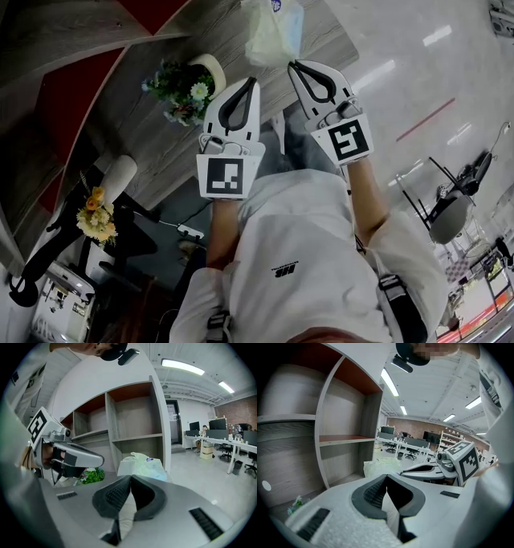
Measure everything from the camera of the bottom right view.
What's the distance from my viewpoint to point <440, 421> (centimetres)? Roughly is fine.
about 337 centimetres

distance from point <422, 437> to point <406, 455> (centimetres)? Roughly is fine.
about 224 centimetres

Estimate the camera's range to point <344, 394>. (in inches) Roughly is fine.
about 8 inches

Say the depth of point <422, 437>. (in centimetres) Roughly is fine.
about 408 centimetres

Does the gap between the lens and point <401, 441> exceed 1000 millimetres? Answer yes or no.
yes

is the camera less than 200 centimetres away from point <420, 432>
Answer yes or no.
no

